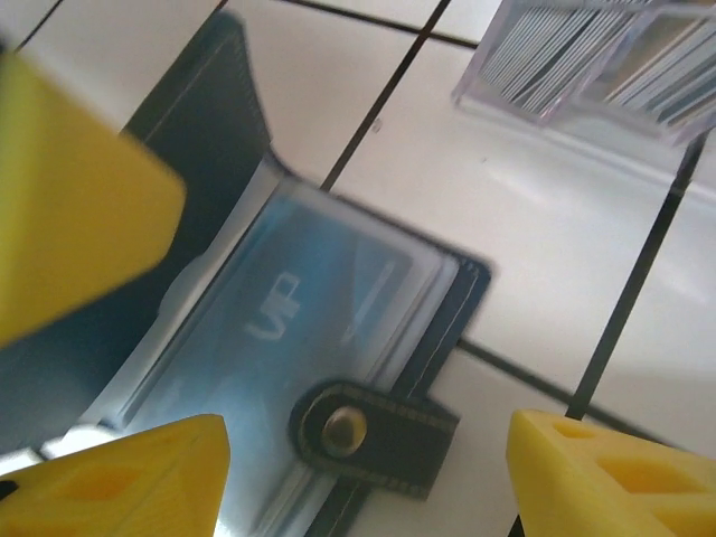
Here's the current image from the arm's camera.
**Question:** Distance from camera: which is greater, the point at (x=63, y=48) or the point at (x=510, y=377)?
(1) the point at (x=510, y=377)
(2) the point at (x=63, y=48)
**Answer:** (2)

**Question:** Based on this photo, what's the distance between the point at (x=714, y=360) and the point at (x=586, y=359)?
(1) 30mm
(2) 7mm
(3) 15mm
**Answer:** (1)

**Question:** Depth of the point at (x=135, y=369) minus depth of the point at (x=177, y=441)?
(1) 45mm
(2) 64mm
**Answer:** (2)

